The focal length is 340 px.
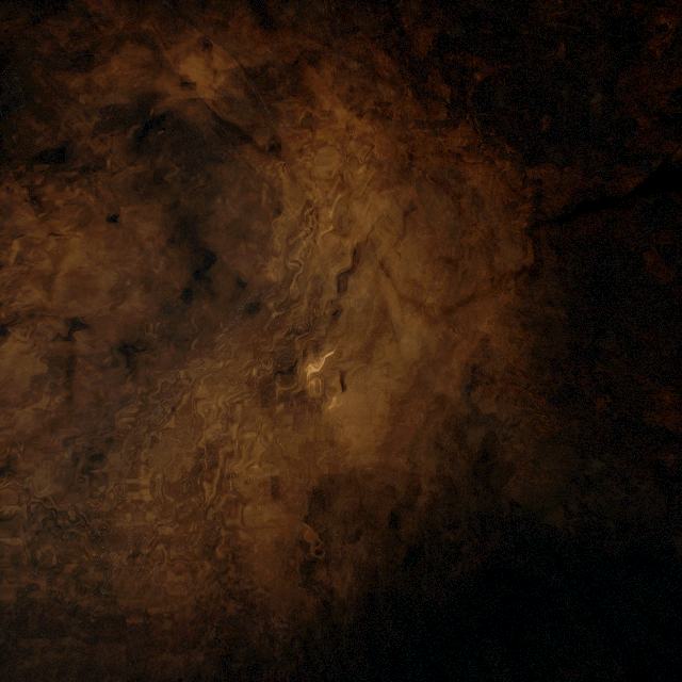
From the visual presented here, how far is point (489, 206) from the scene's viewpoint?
2.48m

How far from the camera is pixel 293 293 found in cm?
528

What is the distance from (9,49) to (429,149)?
3446mm

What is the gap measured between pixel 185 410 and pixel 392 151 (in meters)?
3.77

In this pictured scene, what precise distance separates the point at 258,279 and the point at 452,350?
3.79 meters

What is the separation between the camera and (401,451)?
9.92ft

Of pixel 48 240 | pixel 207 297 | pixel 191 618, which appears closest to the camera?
pixel 191 618

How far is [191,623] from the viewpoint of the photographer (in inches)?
103

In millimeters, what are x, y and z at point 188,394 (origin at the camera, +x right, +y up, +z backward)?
(-2042, -719, -4555)

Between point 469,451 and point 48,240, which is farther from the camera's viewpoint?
point 48,240

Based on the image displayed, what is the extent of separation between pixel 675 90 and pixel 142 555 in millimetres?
4675

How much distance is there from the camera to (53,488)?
4.09 m

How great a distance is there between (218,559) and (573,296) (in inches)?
131

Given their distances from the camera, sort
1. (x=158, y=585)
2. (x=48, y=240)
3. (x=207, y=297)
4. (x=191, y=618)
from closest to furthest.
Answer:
(x=191, y=618), (x=158, y=585), (x=48, y=240), (x=207, y=297)

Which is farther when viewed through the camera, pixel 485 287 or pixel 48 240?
pixel 48 240

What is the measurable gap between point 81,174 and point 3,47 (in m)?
1.31

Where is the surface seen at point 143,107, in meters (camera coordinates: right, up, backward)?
(-2.24, 2.65, -3.87)

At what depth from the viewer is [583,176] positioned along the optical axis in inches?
72.5

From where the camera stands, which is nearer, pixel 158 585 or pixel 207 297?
pixel 158 585

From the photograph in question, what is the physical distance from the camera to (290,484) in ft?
10.3

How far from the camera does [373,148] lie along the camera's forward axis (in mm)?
2938

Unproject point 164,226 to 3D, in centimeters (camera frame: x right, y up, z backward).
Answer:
(-240, 156, -464)

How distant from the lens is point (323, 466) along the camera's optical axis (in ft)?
10.5
